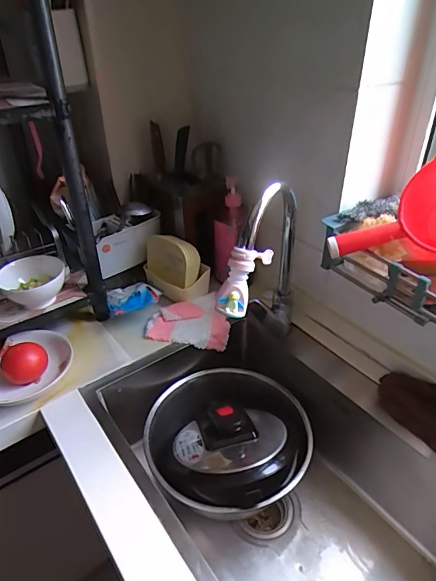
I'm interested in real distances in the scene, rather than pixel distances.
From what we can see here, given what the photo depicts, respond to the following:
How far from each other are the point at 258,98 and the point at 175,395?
29.62 inches

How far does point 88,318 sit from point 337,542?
661 mm

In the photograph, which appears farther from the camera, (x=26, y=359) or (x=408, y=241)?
(x=26, y=359)

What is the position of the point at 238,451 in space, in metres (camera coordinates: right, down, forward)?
(0.036, 0.285, 0.743)

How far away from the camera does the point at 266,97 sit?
3.600ft

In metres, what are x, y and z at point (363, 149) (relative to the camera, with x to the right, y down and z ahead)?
(0.262, -0.252, 0.751)

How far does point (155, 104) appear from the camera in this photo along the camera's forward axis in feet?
2.73

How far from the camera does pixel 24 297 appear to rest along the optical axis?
31.25 inches

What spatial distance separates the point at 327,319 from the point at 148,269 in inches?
17.04

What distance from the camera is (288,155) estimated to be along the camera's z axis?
3.852ft

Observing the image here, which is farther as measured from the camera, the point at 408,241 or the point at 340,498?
the point at 340,498

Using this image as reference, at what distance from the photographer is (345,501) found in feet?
2.61

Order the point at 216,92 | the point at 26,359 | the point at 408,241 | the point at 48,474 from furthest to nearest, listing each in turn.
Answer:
the point at 216,92, the point at 48,474, the point at 26,359, the point at 408,241

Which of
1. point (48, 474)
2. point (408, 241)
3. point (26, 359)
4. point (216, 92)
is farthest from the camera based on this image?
point (216, 92)

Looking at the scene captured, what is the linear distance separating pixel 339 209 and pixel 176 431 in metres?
0.54

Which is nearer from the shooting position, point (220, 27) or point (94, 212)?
point (220, 27)

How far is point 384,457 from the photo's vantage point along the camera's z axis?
2.613 ft

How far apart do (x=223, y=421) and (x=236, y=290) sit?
0.936 feet

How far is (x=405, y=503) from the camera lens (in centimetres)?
75.9

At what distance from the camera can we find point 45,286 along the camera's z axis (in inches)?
31.25

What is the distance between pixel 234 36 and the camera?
0.83 metres

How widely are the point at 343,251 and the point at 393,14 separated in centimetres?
37.3

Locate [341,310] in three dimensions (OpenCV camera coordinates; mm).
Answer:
(259, 42, 874)
